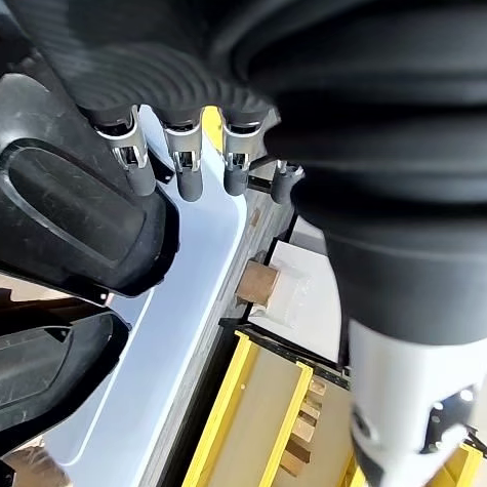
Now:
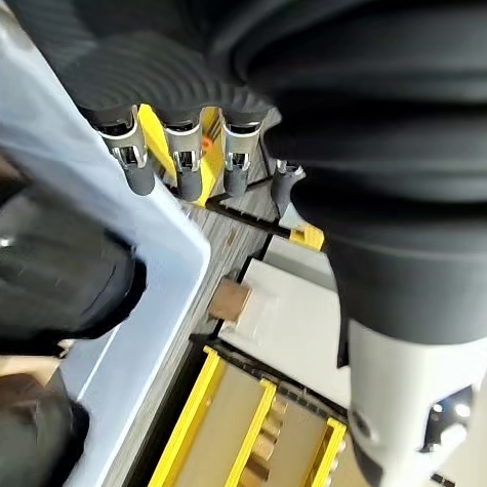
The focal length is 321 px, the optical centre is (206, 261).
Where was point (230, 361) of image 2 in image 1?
[262, 344]
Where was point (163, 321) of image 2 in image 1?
[200, 283]
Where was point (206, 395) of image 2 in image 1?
[240, 379]
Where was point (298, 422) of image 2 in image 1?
[339, 404]
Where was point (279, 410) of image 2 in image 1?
[317, 392]
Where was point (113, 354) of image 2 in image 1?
[149, 321]
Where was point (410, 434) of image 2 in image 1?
on the gripper
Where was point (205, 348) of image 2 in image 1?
[236, 332]
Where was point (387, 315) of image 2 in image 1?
on the gripper
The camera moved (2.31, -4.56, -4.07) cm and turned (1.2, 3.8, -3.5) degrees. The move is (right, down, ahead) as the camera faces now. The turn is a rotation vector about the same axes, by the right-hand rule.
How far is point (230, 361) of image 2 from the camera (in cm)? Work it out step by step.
Match in image 1: (262, 344)
Lens distortion: small
Corrected for the turn = (262, 344) rotated by (-1.2, -3.8, 3.5) degrees = (235, 353)
Parallax in y = 353 - 361 = -8 px, too small to triangulate
Estimated depth ≈ 142.0 cm
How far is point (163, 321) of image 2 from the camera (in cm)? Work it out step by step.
Match in image 1: (200, 283)
Lens distortion: small
Corrected for the turn = (200, 283) rotated by (-1.2, -3.8, 3.5) degrees = (177, 289)
Parallax in y = 289 - 321 = -32 px
Pixels from centre = 289 - 261 = 28 px
Depth = (focal length · move down - pixels from centre · move ahead) / parallax = (321 · (-4.56) - 28 · (-4.07)) / (-32) = (-1463.76 - (-113.96)) / (-32) = -1349.8 / (-32) = 42.2 cm
